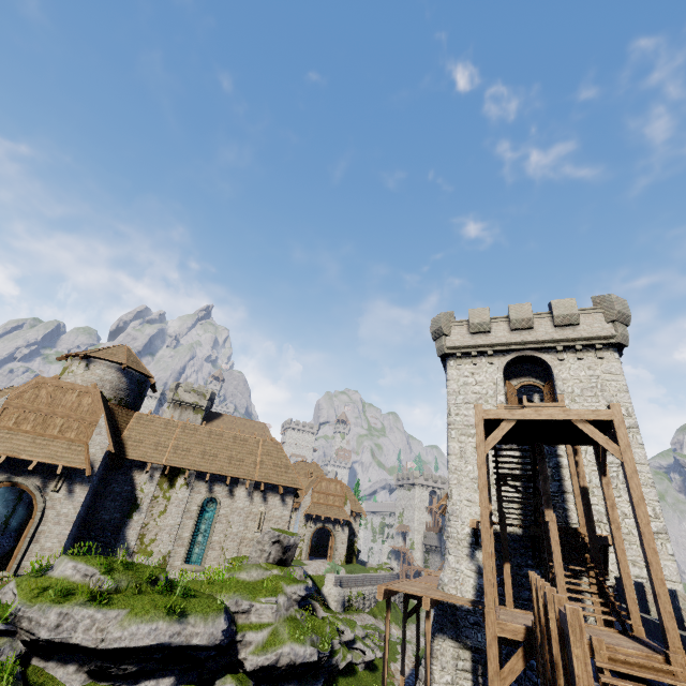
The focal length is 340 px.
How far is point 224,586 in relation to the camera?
16344mm

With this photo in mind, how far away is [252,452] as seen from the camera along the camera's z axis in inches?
997

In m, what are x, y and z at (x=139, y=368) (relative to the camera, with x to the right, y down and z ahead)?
(-14.98, 1.86, 25.30)

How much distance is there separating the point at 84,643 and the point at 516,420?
16.1 m

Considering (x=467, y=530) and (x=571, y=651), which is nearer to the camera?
(x=571, y=651)

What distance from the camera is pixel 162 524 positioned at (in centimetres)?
2092

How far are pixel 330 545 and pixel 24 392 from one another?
35137 millimetres

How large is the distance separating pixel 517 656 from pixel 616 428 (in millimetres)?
6729

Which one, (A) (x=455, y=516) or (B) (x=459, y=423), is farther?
(B) (x=459, y=423)

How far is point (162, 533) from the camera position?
2075 cm

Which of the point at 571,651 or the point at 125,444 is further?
the point at 125,444

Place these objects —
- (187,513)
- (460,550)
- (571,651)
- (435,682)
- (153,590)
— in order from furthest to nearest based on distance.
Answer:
(187,513)
(460,550)
(435,682)
(153,590)
(571,651)

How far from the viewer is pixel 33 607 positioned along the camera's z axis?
11492mm

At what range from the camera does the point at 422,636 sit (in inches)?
1350

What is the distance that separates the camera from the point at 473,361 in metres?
23.2

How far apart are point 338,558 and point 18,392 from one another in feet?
118

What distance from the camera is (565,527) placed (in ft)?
50.6

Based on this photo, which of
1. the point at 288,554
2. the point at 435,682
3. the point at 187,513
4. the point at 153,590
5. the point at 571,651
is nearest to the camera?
the point at 571,651

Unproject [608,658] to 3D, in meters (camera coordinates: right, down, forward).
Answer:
(6.10, 7.26, 7.89)

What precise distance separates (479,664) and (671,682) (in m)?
11.3

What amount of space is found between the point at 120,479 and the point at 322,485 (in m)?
26.5

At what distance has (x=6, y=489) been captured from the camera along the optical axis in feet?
75.7

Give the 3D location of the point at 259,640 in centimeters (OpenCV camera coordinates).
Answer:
(-365, 1306, 1506)
